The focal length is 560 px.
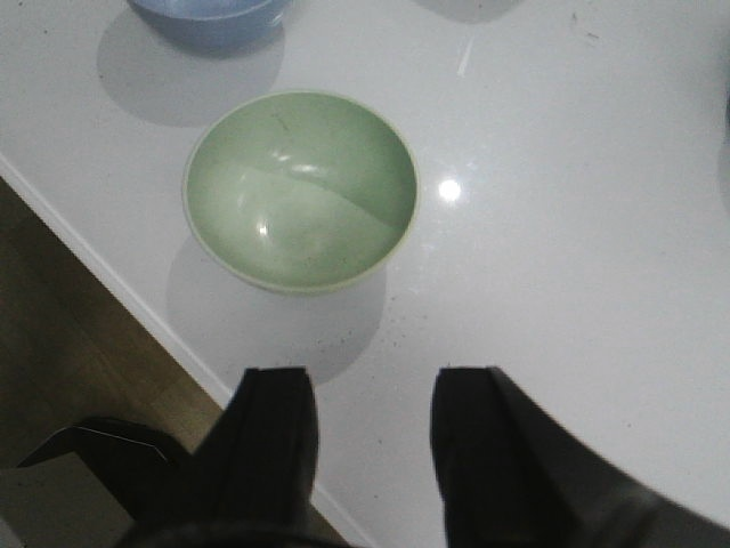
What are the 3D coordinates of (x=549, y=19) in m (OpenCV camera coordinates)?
(0.153, -0.196, 0.462)

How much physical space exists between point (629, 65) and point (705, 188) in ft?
0.382

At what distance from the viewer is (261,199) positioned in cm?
35.8

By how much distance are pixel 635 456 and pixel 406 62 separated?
12.31 inches

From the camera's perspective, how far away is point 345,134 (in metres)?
0.352

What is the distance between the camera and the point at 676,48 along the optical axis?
45.7 centimetres

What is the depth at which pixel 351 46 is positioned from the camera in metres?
0.439

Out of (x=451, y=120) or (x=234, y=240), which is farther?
(x=451, y=120)

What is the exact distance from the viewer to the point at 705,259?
1.249ft

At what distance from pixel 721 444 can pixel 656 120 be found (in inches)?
9.18

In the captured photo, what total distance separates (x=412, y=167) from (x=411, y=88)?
0.132m

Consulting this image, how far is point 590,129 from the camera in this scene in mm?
419

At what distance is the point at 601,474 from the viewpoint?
0.080 meters

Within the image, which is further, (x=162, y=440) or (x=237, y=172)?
(x=162, y=440)

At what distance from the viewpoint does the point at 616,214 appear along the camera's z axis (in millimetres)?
391

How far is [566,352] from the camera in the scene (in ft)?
1.147

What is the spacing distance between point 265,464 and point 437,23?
1.431 ft

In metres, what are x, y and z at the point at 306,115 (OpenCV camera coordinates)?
(-0.034, -0.090, 0.348)

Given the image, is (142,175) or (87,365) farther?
(87,365)

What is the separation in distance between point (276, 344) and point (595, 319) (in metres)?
0.202

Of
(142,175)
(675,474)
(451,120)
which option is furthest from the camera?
(451,120)

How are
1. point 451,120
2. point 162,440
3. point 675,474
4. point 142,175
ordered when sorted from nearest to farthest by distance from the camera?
point 675,474 < point 142,175 < point 451,120 < point 162,440

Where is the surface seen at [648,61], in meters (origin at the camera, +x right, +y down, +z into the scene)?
(0.228, -0.158, 0.450)
